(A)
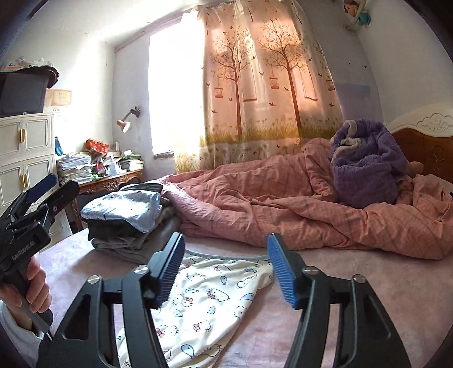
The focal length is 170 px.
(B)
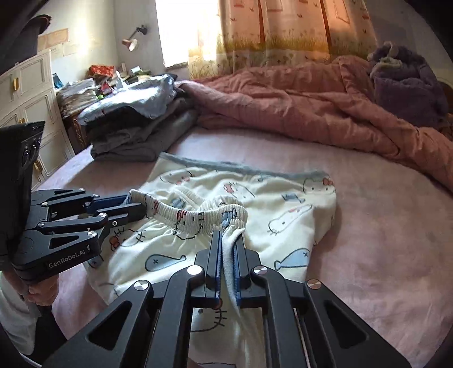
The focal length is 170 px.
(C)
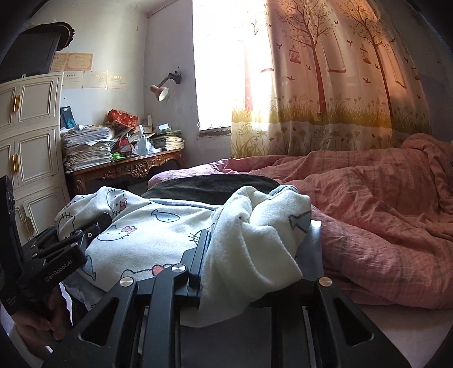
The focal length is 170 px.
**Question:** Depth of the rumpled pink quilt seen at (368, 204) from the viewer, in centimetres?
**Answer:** 28.5 cm

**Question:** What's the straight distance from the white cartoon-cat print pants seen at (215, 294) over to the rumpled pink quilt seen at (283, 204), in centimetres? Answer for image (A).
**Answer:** 36.7 cm

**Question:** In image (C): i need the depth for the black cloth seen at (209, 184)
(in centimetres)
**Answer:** 24.7 cm

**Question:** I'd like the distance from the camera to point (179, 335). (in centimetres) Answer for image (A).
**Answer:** 19.3 cm

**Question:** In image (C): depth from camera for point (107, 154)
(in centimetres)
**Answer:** 84.8 cm

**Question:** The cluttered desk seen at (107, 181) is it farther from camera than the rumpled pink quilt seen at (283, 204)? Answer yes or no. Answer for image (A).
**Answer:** yes

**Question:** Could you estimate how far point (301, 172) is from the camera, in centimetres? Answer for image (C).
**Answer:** 63.6 cm

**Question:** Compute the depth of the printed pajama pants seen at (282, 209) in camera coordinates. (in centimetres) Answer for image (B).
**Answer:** 18.8 cm

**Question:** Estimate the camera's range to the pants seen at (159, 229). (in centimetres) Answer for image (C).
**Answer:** 13.1 cm

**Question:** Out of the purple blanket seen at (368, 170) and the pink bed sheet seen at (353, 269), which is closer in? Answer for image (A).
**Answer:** the pink bed sheet

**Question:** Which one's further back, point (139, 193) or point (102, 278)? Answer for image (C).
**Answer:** point (139, 193)

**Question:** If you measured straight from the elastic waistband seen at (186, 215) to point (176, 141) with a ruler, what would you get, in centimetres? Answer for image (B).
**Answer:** 34.2 cm

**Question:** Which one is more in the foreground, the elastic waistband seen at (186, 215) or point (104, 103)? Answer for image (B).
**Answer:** the elastic waistband seen at (186, 215)

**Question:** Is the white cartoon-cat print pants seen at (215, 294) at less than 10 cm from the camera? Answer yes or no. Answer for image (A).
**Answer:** no

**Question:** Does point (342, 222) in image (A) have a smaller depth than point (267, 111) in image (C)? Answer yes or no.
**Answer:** yes

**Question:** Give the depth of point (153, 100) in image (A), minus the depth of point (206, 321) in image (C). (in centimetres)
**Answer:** 143.0 cm

